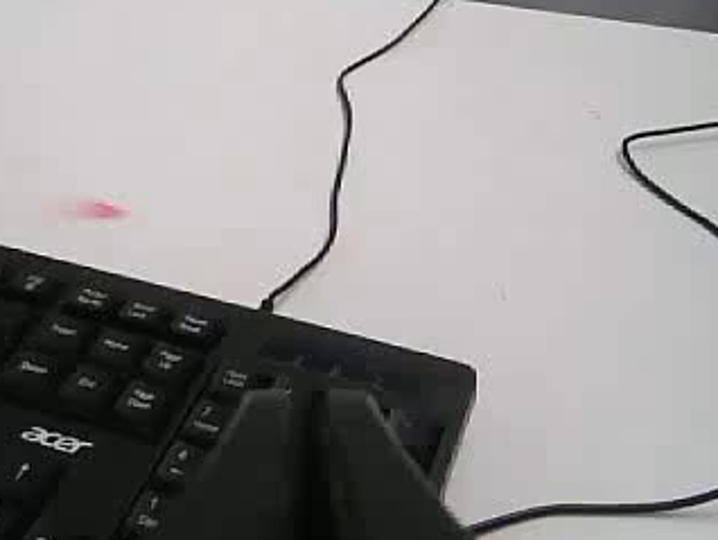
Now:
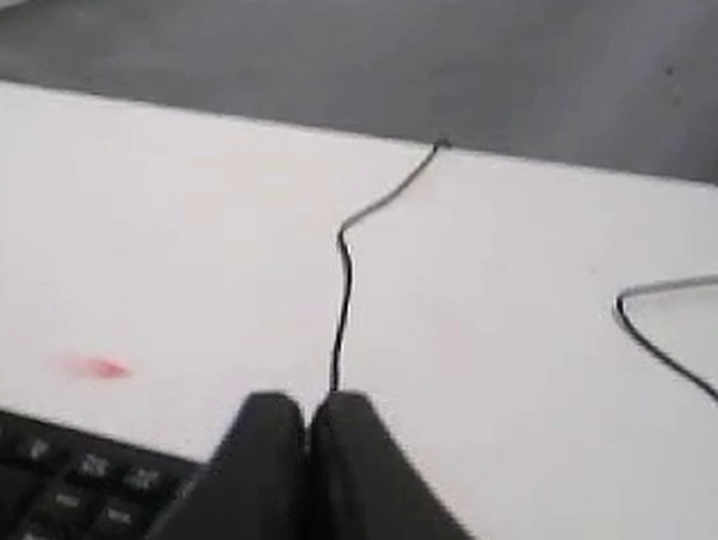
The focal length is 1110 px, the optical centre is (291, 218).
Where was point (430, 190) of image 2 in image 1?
[432, 39]
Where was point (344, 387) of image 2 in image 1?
[343, 228]
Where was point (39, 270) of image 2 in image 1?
[32, 113]
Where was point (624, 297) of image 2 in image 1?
[629, 140]
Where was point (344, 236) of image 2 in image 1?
[343, 83]
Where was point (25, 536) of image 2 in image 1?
[22, 363]
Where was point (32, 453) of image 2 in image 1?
[27, 285]
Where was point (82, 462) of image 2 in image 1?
[78, 294]
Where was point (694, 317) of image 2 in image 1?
[701, 160]
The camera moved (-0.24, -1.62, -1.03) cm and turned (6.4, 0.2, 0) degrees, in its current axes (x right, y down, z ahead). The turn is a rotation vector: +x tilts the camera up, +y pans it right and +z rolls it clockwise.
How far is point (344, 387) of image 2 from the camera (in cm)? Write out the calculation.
Match in image 1: (343, 228)
Lens distortion: small
With the camera's turn undone = (343, 228) rotated by (-6.4, -0.2, 0) degrees = (339, 353)
Shift in y = 353 - 387 = -34 px
Pixels from centre = 353 - 218 = 135 px
Depth = (focal length * move down - pixels from centre * move ahead) / shift = (1110 * (-1.62) - 135 * (-1.03)) / (-34) = (-1798.2 - (-139.05)) / (-34) = -1659.15 / (-34) = 48.8 cm
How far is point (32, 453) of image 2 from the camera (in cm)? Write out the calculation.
Match in image 1: (27, 285)
Lens distortion: small
With the camera's turn undone = (27, 285) rotated by (-6.4, -0.2, 0) degrees = (19, 411)
Shift in y = 411 - 453 = -42 px
Pixels from centre = 411 - 218 = 193 px
Depth = (focal length * move down - pixels from centre * move ahead) / shift = (1110 * (-1.62) - 193 * (-1.03)) / (-42) = (-1798.2 - (-198.79)) / (-42) = -1599.41 / (-42) = 38.1 cm
